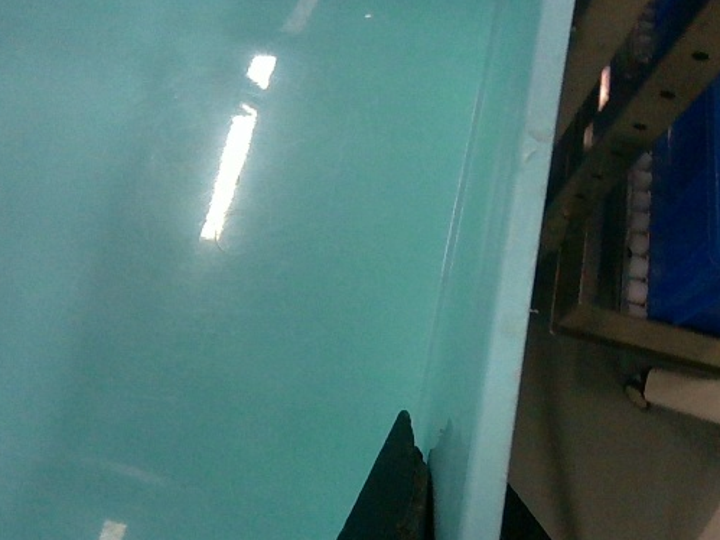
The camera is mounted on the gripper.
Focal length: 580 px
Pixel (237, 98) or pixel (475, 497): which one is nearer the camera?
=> pixel (475, 497)
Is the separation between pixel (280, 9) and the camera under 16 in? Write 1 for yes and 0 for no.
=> 1
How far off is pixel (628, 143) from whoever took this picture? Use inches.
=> 22.9 in
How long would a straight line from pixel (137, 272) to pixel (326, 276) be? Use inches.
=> 2.2 in
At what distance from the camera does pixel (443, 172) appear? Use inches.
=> 6.6 in
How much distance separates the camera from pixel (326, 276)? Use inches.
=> 6.6 in
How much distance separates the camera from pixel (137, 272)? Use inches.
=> 6.8 in
